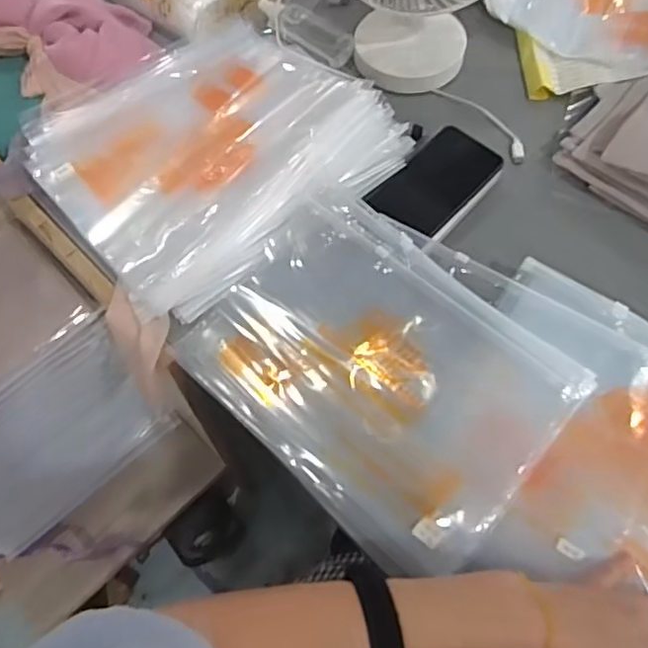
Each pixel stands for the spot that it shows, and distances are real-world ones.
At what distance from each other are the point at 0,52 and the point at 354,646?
0.70 meters

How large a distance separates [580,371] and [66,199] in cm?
50.5

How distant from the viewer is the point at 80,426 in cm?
77.0

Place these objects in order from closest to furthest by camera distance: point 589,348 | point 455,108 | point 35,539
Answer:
point 589,348, point 455,108, point 35,539

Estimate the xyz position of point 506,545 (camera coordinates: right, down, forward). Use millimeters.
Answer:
(137, 167, 494)

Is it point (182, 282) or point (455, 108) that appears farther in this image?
point (455, 108)

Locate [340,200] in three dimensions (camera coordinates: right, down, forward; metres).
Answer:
(0.015, -0.116, 0.577)

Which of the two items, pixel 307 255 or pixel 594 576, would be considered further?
pixel 307 255

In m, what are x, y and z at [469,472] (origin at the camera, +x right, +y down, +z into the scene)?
(0.117, 0.119, 0.521)

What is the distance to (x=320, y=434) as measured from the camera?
535mm

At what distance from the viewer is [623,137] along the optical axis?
0.61 metres

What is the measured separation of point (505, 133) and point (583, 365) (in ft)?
0.87

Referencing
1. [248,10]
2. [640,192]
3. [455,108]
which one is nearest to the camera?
[640,192]

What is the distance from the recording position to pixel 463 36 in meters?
0.69

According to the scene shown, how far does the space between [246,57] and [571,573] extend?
590mm

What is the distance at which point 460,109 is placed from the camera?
2.227 ft

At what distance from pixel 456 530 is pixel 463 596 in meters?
0.10

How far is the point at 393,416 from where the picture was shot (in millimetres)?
543

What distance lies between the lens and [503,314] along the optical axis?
0.56 metres

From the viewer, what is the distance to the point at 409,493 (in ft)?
1.70

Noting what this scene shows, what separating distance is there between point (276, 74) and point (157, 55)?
0.447ft

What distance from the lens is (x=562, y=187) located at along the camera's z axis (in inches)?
24.66

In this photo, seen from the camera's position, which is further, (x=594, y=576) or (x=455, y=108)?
(x=455, y=108)
